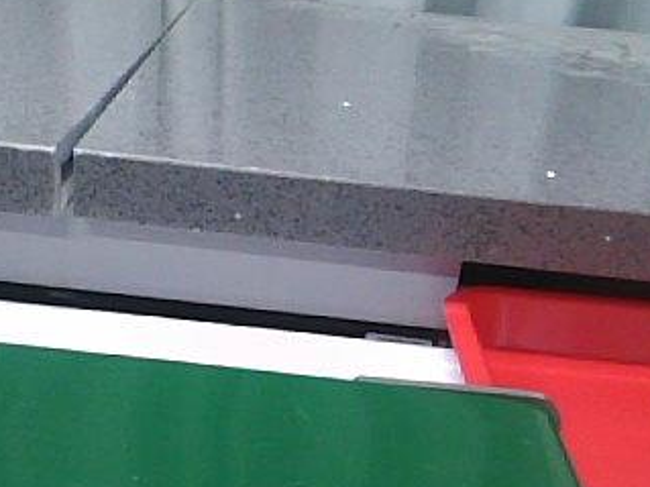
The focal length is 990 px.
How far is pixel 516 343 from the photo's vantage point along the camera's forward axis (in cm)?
56.3

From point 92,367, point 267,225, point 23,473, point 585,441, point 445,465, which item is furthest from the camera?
point 267,225

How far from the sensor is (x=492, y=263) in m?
0.543

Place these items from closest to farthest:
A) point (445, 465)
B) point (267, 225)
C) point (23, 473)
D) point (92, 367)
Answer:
point (23, 473), point (445, 465), point (92, 367), point (267, 225)

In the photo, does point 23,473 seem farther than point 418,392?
No

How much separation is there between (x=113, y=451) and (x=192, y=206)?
0.756 ft

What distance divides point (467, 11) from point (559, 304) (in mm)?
662

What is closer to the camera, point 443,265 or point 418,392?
point 418,392

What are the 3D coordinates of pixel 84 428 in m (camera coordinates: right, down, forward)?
(-0.082, 0.063, 0.331)

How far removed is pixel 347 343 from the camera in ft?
1.840

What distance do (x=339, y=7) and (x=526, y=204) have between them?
0.620 metres

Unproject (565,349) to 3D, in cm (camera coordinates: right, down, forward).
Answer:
(13.3, 5.9, 56.4)

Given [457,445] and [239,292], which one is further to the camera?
[239,292]

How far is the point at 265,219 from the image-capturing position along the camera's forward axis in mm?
535

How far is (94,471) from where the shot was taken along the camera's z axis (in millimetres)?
310

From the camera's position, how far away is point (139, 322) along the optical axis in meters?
0.556

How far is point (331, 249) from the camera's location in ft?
1.801

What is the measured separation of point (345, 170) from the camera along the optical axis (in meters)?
0.544

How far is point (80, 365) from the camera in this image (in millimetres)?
368

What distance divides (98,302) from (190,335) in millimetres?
62

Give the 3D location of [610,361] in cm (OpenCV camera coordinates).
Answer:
(15.8, 6.6, 56.6)

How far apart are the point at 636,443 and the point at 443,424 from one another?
6.83 inches

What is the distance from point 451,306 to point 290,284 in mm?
90
